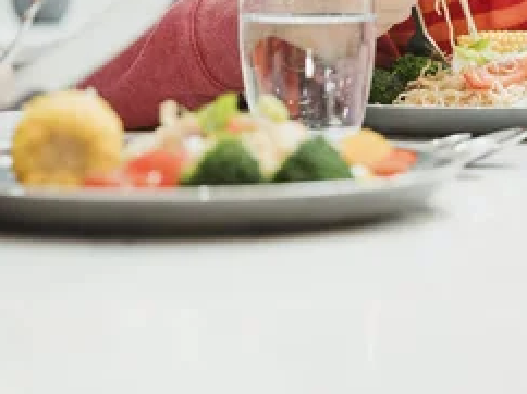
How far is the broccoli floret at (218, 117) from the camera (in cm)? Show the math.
Edge pixels: (198, 126), (240, 98)
Physical size ≈ 2.7 cm
Apparent size = √((240 − 198)² + (126 − 98)²) = 50 px
Focal length ≈ 1600 px
Depth = focal length × physical size ÷ apparent size = 1600 × 2.7 ÷ 50 = 86.4 cm
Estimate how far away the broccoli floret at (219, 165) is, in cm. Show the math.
Edge pixels: (185, 181), (263, 179)
Physical size ≈ 4.0 cm
Apparent size = √((263 − 185)² + (181 − 179)²) = 78 px
Depth = focal length × physical size ÷ apparent size = 1600 × 4.0 ÷ 78 = 82.1 cm
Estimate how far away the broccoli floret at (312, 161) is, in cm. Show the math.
Edge pixels: (273, 177), (351, 173)
Physical size ≈ 4.1 cm
Apparent size = √((351 − 273)² + (177 − 173)²) = 78 px
Depth = focal length × physical size ÷ apparent size = 1600 × 4.1 ÷ 78 = 84.1 cm
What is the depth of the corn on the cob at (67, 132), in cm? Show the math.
Edge pixels: (11, 141), (125, 141)
Physical size ≈ 5.9 cm
Apparent size = 125 − 11 = 114 px
Depth = focal length × physical size ÷ apparent size = 1600 × 5.9 ÷ 114 = 82.8 cm
